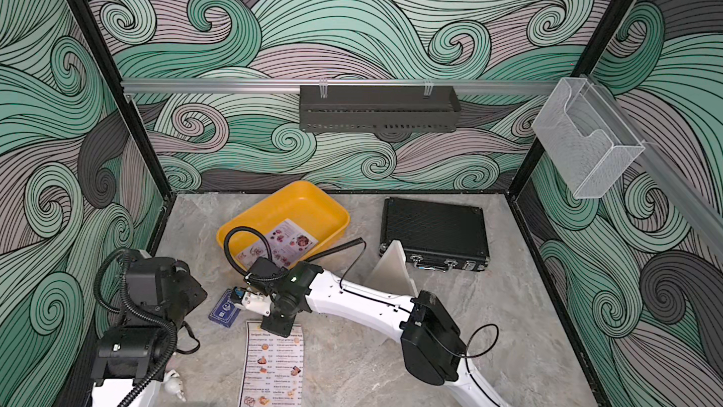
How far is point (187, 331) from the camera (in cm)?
61.3
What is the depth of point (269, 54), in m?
0.93
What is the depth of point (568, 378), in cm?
85.3
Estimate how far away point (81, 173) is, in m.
0.86
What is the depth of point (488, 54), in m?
0.92
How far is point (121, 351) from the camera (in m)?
0.45
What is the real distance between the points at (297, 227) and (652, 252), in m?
0.85
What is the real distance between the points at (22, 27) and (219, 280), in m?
0.68
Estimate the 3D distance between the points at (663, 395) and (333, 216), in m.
0.85
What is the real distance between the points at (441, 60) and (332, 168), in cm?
45.6
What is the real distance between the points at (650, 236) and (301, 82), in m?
0.86
